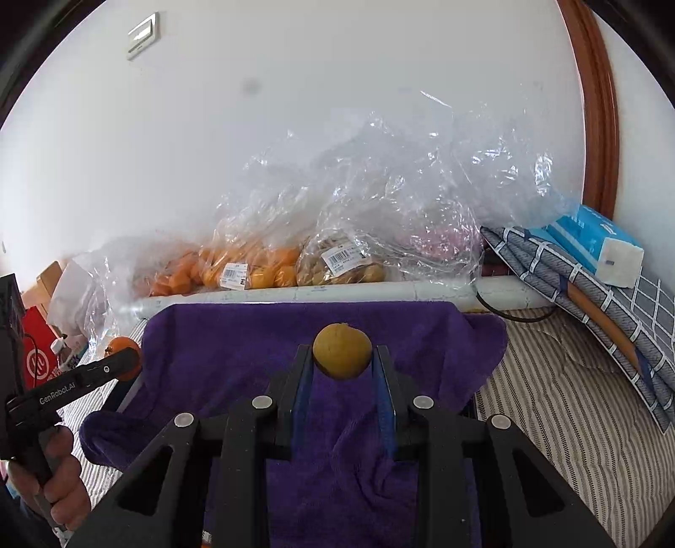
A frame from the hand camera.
Of pixel (259, 153) and pixel (317, 384), the one nearer the lens is pixel (317, 384).
From where the picture was taken, pixel (166, 420) is about 18 centimetres away.
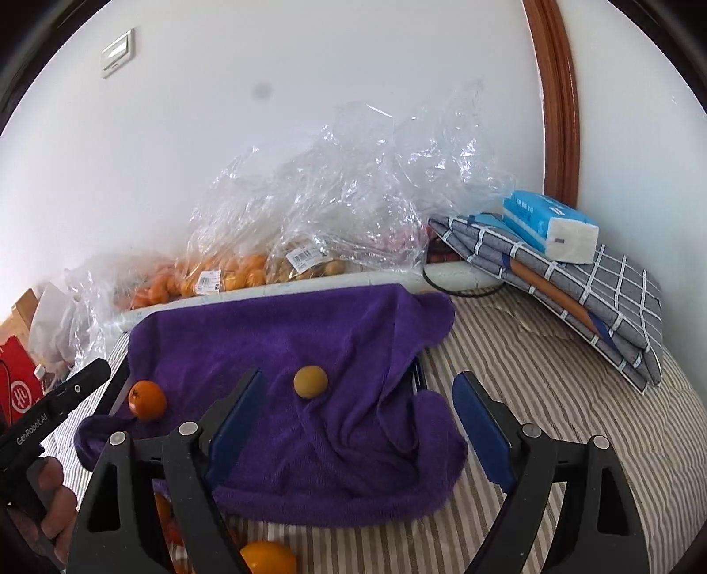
Of pixel (146, 388) and pixel (504, 227), the one nearer the lens is pixel (146, 388).
From where the picture was taken, pixel (505, 243) is about 24 centimetres away.
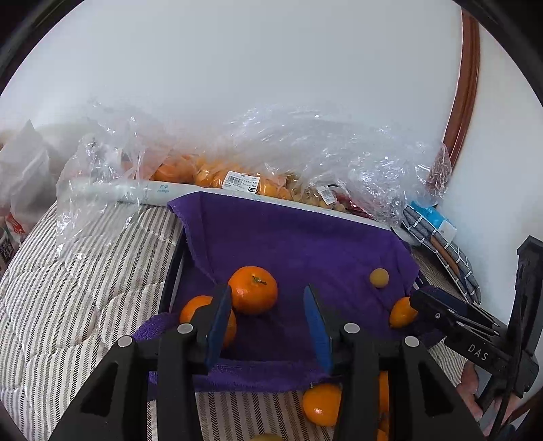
Of pixel (123, 199) and pixel (377, 228), the one nearer the lens is pixel (123, 199).
From where the picture was taken, pixel (202, 92) is about 31 centimetres away.
